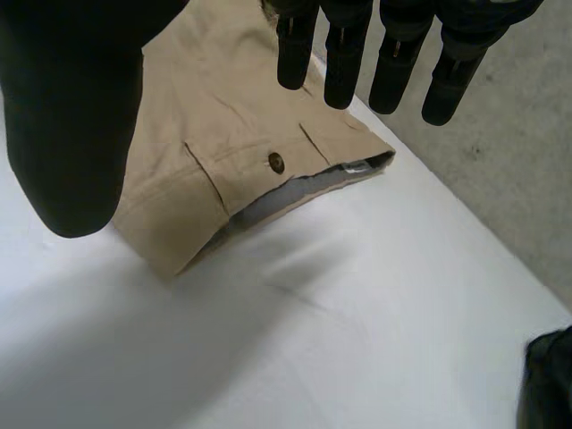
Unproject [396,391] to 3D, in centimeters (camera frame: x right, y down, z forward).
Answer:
(7.2, 11.5, 22.2)

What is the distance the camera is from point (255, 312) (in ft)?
0.665

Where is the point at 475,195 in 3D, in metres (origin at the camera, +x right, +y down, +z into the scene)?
(0.335, -0.029, 0.612)

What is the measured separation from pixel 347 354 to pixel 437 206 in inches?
14.43

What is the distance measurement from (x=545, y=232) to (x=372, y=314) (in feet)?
1.539

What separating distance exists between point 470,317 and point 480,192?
335 millimetres

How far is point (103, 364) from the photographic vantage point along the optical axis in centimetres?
14.5

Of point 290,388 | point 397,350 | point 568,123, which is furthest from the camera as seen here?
point 568,123

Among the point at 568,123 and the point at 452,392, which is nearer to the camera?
the point at 452,392

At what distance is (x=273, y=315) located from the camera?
0.208 m

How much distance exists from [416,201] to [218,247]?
1.116 ft

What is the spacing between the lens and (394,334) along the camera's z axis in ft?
0.850

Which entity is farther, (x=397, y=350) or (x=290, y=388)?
(x=397, y=350)

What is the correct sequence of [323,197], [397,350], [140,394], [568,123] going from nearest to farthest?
[140,394] → [397,350] → [323,197] → [568,123]

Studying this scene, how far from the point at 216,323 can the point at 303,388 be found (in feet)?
0.190

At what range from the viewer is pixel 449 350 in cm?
28.5

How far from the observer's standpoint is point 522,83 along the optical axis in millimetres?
542

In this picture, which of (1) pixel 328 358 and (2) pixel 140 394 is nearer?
(2) pixel 140 394

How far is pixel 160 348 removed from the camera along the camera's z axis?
16.1 centimetres

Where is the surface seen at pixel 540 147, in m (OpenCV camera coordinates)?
(0.402, -0.100, 0.545)

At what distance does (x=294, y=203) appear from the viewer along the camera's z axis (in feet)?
0.974

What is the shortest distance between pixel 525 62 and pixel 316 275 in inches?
20.71

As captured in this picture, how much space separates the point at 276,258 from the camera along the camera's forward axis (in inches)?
9.50
